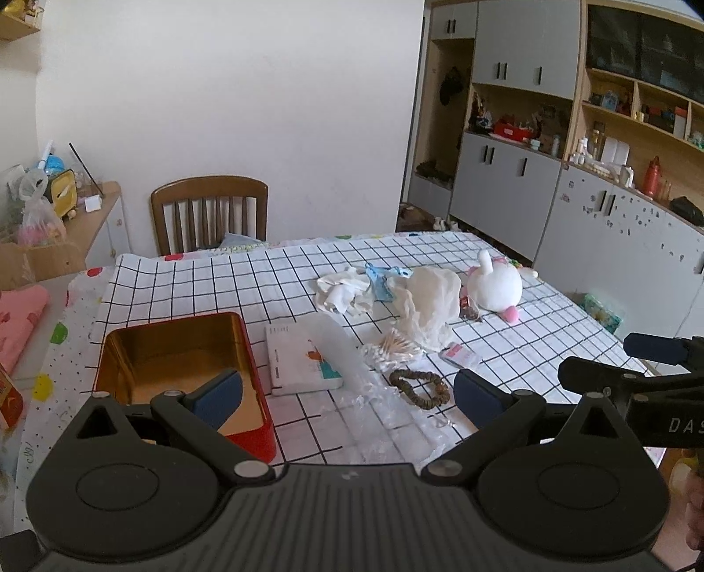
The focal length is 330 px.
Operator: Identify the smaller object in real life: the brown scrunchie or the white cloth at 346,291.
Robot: the brown scrunchie
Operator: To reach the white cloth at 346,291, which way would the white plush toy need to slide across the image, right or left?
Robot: left
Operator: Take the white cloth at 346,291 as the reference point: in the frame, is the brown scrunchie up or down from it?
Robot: down
